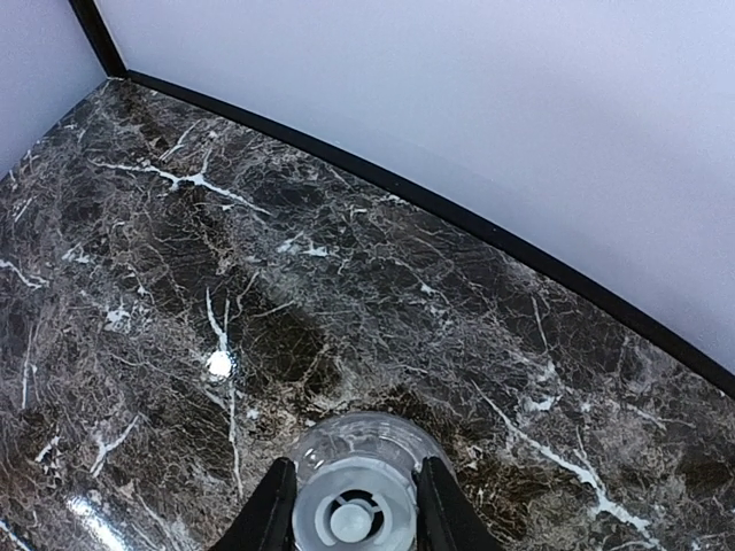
[request] What's the length of the vector from the white cap seen at (350, 519) to the point at (675, 472)? (Unit: cm)
[reply] 31.9
[request] distance camera the point at (381, 327)
(Unit: cm)
[reply] 29.7
[request] closer one? the point at (552, 25) / the point at (218, 520)
[reply] point at (552, 25)
